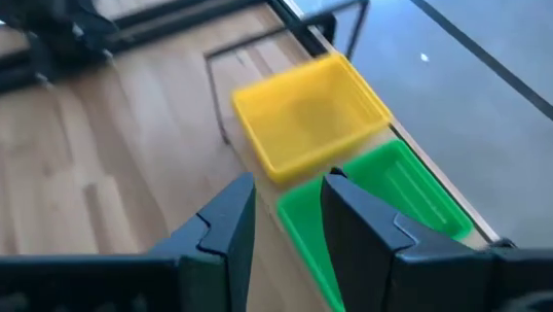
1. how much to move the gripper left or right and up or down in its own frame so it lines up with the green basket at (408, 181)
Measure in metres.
The gripper should go 0.153 m right and 0.125 m down.
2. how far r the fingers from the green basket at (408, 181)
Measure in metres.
Distance is 0.297 m.
